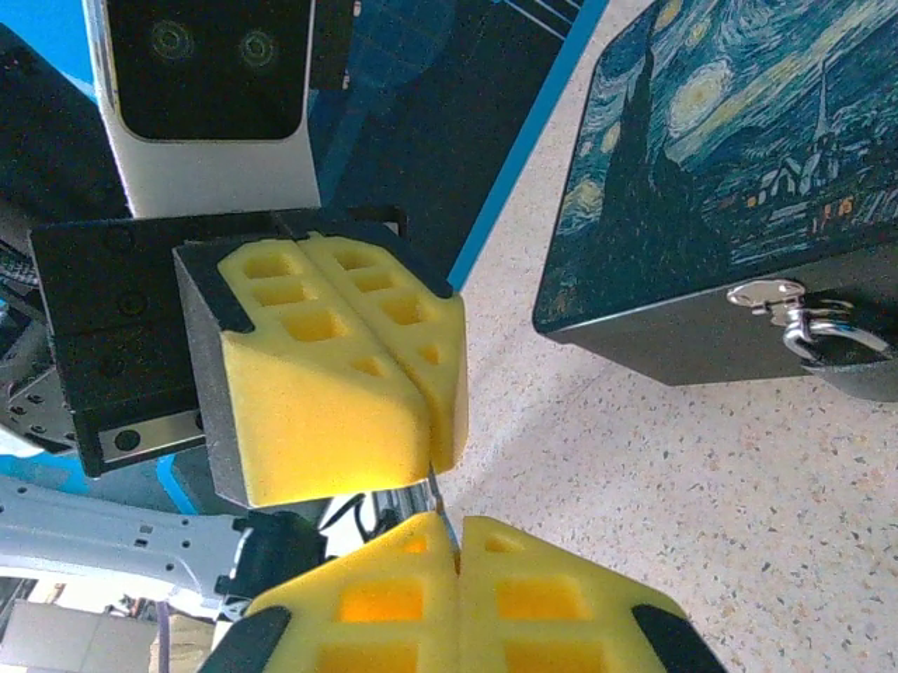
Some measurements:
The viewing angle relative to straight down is 69°.
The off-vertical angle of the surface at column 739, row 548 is 90°.
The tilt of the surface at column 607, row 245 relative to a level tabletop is 1°.
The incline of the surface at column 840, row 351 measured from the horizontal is 59°.
